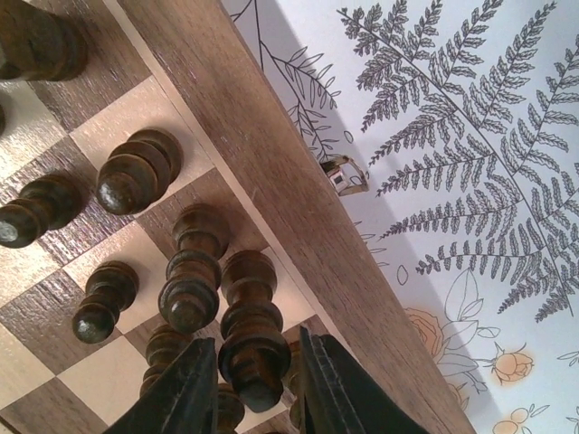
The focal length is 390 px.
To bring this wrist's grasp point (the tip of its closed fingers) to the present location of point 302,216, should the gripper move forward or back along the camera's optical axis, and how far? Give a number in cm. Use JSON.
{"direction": "forward", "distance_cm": 2.8}

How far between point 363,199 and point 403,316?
45 mm

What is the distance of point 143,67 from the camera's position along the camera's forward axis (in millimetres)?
102

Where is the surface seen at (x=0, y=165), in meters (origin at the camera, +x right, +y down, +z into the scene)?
(-0.083, -0.015, 0.105)

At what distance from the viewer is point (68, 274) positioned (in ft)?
0.39

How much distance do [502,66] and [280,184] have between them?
9.0 centimetres

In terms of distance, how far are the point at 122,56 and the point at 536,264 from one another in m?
0.17

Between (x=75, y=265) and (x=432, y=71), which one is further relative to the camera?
(x=432, y=71)

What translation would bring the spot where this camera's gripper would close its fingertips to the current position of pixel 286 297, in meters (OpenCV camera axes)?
(0.004, -0.008, 0.036)

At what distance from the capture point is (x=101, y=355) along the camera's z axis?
0.13 metres

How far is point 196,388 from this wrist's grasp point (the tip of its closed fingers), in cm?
3.4

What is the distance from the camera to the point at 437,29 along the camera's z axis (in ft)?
0.44

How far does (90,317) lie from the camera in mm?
96

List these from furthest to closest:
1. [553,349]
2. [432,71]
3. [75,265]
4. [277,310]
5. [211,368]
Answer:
1. [553,349]
2. [432,71]
3. [75,265]
4. [277,310]
5. [211,368]

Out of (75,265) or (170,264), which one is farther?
(75,265)

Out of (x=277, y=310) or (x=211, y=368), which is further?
(x=277, y=310)

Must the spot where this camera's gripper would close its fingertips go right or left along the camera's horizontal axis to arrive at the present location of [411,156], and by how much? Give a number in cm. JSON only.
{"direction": "right", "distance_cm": 5.0}

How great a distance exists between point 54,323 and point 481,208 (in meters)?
0.16

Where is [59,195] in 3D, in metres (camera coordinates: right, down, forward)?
(-0.064, -0.006, 0.102)

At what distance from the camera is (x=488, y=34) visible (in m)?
0.14

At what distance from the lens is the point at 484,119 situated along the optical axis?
0.15 metres

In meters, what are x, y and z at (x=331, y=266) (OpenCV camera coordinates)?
(0.014, 0.016, 0.130)

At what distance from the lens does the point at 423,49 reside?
13.5cm

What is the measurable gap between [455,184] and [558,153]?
0.04 m

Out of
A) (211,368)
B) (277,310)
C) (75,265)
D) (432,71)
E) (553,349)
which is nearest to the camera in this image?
(211,368)

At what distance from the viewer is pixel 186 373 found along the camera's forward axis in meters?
0.07
